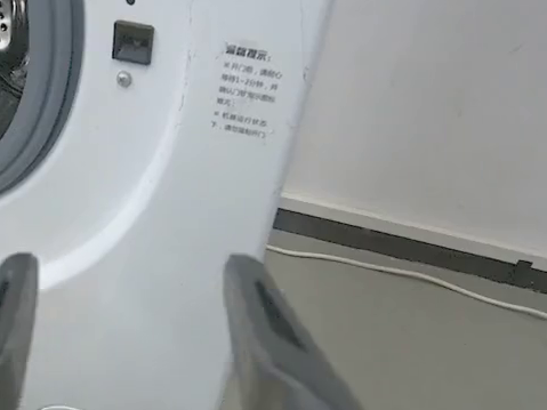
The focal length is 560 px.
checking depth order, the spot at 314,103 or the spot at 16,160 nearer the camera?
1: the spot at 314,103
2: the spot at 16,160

2

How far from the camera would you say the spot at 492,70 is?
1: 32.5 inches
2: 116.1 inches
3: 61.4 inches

1

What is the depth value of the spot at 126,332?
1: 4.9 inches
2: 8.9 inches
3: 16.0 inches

3

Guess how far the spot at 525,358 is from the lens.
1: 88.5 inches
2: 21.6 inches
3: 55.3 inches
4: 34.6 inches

4

